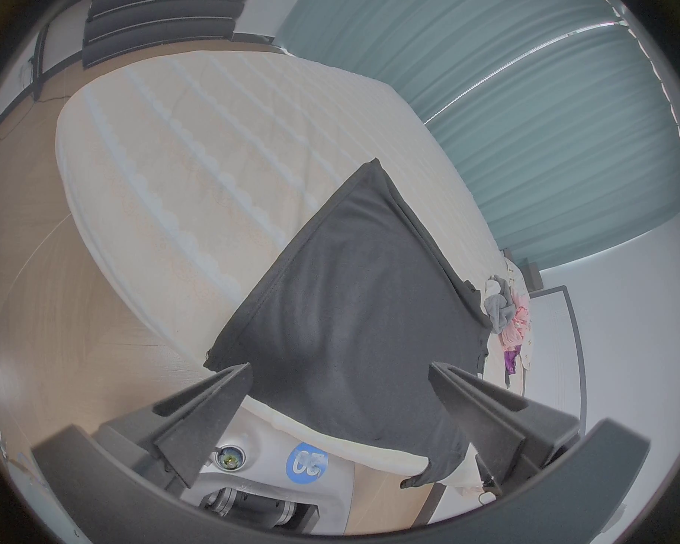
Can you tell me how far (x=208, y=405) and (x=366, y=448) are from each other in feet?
0.80

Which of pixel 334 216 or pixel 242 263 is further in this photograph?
pixel 334 216

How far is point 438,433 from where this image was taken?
261 mm

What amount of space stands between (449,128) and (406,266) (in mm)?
1464

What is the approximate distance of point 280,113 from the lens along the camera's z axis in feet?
0.87

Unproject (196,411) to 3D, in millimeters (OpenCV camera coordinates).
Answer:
(-49, 47, 46)

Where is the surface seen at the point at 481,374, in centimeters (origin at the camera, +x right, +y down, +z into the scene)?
(40.1, 29.2, 42.9)

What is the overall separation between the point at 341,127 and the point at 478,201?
1.53 metres

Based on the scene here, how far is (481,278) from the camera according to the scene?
2.073 feet

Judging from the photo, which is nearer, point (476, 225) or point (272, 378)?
point (272, 378)

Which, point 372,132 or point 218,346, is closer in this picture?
point 218,346

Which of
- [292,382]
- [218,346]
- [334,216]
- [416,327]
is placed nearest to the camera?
[218,346]

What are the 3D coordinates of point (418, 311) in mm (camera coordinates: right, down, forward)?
(135, 67, 313)

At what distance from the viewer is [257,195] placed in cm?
20.4

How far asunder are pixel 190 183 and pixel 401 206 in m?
0.34

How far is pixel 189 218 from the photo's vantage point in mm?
154

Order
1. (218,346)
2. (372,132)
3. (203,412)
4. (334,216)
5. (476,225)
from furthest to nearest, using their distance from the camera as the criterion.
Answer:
(476,225) > (372,132) > (334,216) > (218,346) > (203,412)

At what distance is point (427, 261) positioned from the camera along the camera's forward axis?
37.9cm

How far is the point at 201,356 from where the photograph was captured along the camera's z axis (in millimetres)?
137

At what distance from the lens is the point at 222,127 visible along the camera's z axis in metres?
0.20

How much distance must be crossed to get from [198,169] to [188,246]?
0.305ft

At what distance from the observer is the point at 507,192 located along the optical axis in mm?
1149

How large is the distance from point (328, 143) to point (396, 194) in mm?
160
